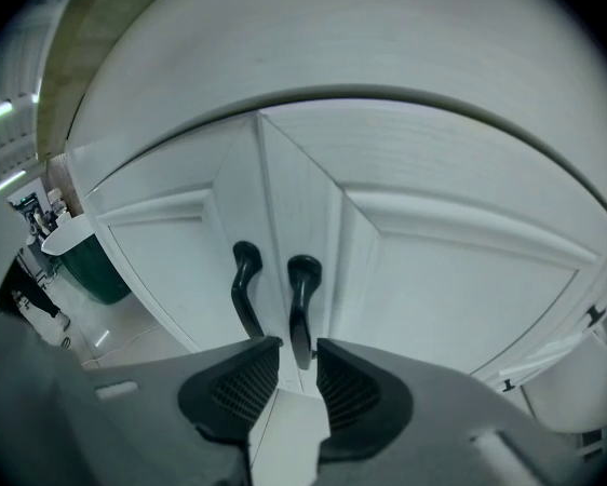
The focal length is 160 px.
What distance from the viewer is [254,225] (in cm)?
8.6

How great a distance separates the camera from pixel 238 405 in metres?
0.056

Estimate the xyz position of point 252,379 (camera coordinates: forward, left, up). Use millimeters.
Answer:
(70, 28, -75)

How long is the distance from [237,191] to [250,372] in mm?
94

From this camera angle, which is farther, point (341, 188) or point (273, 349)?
point (273, 349)

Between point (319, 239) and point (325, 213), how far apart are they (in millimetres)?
15

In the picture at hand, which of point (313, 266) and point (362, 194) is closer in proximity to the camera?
point (362, 194)

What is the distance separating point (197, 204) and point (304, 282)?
82mm

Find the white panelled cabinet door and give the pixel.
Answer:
(460, 292)

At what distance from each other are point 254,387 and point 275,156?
0.119 m

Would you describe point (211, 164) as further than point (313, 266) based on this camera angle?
No

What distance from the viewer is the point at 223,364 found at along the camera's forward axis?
5.9 cm

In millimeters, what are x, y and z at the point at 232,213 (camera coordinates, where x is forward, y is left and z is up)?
(86, 39, 17)

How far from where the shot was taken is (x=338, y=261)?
3.41 inches

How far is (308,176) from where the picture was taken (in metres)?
0.065

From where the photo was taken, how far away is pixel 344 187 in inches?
2.54

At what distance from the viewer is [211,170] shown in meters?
0.075

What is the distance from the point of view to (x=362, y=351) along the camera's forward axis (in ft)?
0.250
